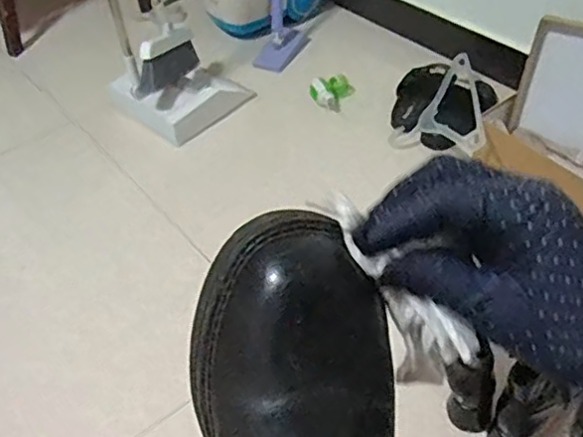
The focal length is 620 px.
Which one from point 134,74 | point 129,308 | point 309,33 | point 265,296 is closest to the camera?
point 265,296

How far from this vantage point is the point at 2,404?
39.06 inches

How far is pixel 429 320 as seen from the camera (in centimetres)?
29.5

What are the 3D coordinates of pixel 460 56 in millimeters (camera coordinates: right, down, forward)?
(411, -396, 1518)

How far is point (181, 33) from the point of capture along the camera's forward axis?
150.6cm

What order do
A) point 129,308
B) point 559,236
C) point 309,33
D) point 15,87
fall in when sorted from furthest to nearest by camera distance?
point 15,87 → point 309,33 → point 129,308 → point 559,236

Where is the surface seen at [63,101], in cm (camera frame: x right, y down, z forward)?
(-61.5, -31.4, 167.8)

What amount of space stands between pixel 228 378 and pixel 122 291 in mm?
921

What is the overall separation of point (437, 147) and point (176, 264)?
614 mm

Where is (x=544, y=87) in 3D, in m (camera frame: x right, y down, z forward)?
(0.522, -0.269, 1.285)

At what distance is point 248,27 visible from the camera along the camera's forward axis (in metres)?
1.769

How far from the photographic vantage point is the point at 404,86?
4.861 ft

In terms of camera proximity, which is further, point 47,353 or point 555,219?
point 47,353

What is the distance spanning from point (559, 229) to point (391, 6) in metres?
1.547

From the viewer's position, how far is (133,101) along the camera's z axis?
4.752 ft

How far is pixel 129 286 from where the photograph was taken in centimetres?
116.6

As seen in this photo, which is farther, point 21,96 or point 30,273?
point 21,96

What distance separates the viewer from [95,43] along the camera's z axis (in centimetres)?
177.6

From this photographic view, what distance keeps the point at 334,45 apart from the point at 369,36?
10.4cm

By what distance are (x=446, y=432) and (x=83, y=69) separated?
4.460 feet

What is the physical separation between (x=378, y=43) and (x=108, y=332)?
3.638ft

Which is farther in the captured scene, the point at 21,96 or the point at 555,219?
the point at 21,96

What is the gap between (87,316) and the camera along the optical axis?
112.4 centimetres
